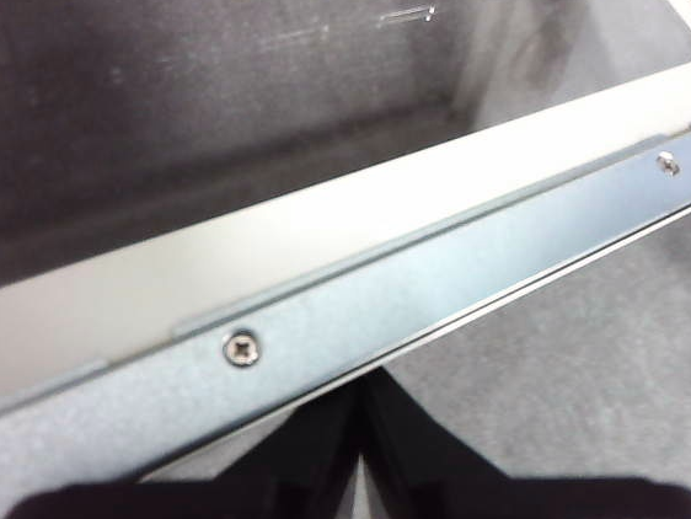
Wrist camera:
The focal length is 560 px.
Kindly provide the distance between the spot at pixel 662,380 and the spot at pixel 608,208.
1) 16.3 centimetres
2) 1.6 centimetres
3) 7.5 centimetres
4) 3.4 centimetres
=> 1)
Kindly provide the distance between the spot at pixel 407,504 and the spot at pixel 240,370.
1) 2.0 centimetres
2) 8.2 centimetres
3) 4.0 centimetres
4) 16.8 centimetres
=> 3)
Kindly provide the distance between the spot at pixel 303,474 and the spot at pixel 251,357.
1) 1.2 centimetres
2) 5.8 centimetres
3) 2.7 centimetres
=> 3)
